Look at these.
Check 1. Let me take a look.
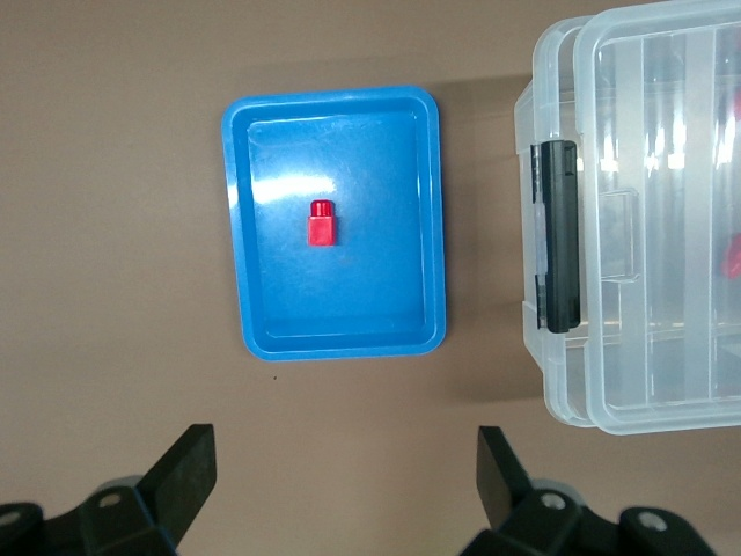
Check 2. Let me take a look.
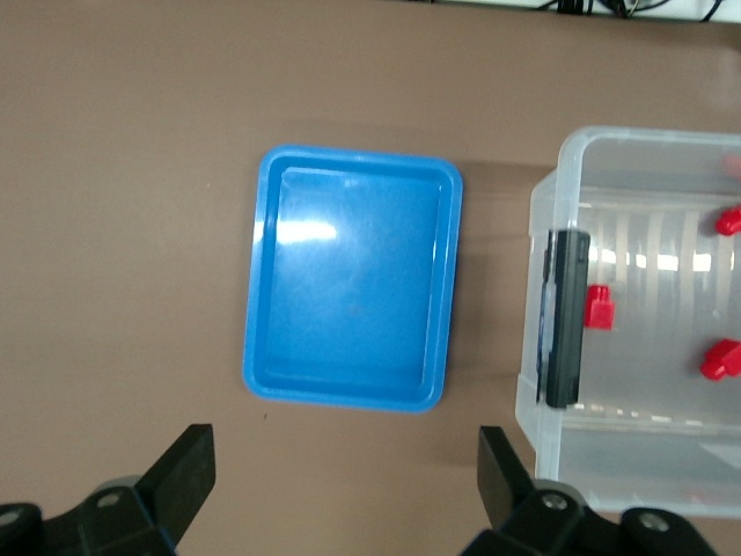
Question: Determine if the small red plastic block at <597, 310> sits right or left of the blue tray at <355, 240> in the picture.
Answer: right

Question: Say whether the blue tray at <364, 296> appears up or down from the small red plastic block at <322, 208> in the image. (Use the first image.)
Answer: down

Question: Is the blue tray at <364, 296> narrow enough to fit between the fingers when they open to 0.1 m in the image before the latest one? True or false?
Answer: False

